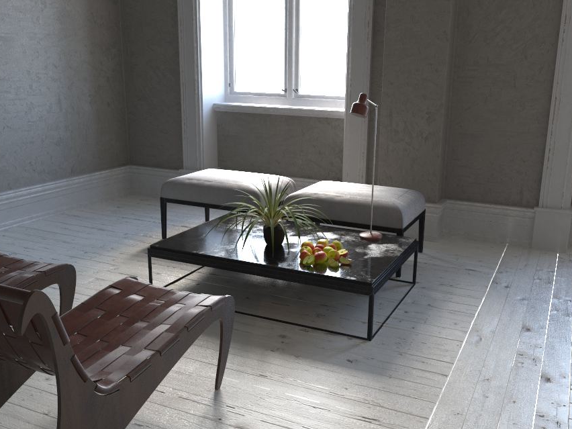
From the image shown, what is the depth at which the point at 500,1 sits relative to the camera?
406 cm

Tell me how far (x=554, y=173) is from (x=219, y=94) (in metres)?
3.00

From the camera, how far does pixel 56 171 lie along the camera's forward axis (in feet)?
16.6

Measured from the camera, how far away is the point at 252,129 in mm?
5403

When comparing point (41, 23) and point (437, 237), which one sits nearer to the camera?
point (437, 237)

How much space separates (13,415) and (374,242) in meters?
1.98

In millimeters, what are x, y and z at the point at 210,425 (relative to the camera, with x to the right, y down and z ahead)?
(-274, 769, 2172)

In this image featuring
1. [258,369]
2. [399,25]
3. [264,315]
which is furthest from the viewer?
[399,25]

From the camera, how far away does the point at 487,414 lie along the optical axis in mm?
2225

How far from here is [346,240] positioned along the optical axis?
3.44 m

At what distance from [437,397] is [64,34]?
4195 millimetres

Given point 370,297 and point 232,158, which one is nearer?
point 370,297

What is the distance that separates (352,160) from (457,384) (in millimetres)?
2602

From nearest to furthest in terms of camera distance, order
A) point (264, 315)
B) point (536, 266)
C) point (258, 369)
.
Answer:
point (258, 369) → point (264, 315) → point (536, 266)

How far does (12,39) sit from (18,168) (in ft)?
3.16

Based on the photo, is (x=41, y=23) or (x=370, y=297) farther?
(x=41, y=23)

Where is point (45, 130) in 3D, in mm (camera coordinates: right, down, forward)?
(-1936, -678, 4922)

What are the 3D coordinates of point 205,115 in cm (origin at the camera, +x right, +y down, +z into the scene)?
(-72, -88, 538)

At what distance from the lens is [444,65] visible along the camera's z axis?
412 cm

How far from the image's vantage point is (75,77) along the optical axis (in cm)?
513

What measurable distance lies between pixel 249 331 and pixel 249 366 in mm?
350

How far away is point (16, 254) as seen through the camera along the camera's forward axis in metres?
4.08

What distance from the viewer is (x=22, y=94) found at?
4685mm
